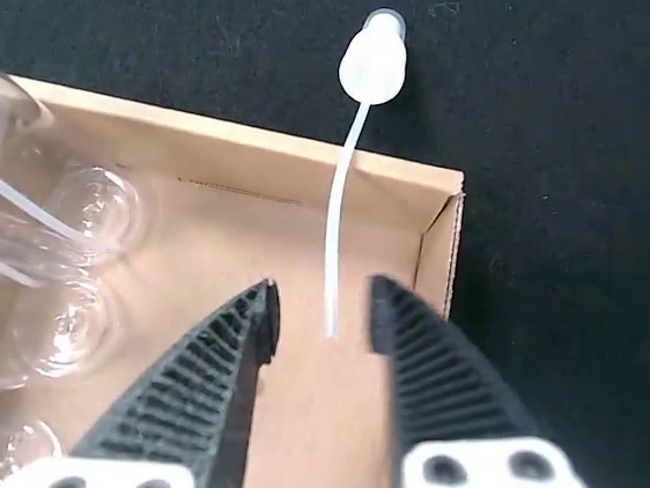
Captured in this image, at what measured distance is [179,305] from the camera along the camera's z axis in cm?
20.1

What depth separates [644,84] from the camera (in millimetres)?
209

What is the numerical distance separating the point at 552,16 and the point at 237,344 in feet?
0.636

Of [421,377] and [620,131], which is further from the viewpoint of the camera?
[620,131]

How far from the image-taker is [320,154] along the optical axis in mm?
161

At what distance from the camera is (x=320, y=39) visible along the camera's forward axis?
0.711 feet

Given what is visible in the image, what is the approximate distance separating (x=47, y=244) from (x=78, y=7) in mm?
105

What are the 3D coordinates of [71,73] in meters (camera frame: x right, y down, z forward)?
(-0.104, -0.070, 0.219)

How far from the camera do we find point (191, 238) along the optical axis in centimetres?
20.6

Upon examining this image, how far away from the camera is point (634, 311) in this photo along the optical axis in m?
0.193

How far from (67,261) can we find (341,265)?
0.103 m

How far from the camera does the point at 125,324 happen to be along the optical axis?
0.659 feet

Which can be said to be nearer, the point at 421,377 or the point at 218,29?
the point at 421,377

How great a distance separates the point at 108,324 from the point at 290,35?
13.6 centimetres

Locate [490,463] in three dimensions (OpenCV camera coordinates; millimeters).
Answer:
(25, 33, 78)

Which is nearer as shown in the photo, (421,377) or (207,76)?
(421,377)

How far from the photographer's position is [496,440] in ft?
0.275

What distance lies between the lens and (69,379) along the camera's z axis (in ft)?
0.647

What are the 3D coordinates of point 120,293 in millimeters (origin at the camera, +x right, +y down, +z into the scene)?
(-77, 19, 203)

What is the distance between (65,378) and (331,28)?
0.564 ft

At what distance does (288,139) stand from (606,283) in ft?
0.433
